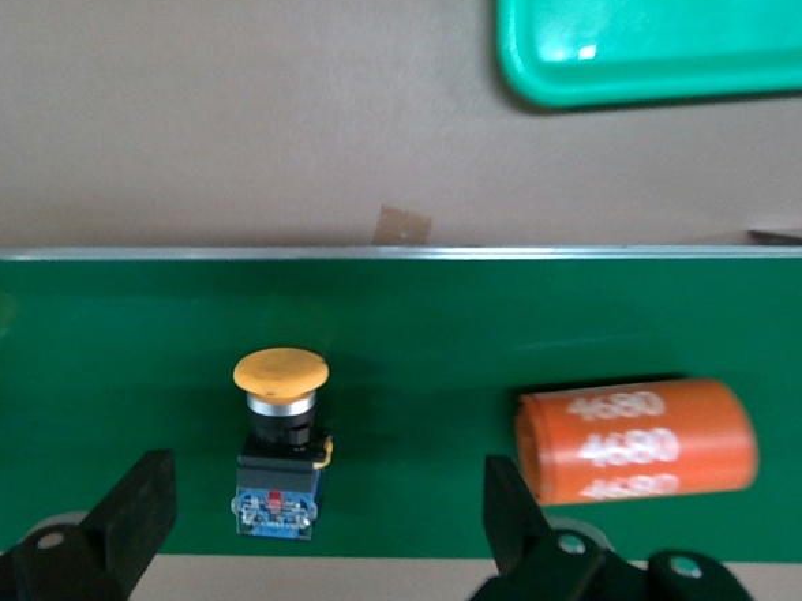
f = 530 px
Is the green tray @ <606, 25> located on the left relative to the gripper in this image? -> no
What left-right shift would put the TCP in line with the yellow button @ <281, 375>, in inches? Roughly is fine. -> 1 in to the left
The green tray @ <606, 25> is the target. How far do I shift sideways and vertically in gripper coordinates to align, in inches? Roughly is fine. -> 5 in to the right, 7 in up
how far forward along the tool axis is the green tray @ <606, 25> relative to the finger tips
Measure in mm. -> approximately 121 mm
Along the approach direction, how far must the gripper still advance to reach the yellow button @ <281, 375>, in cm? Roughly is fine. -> approximately 5 cm
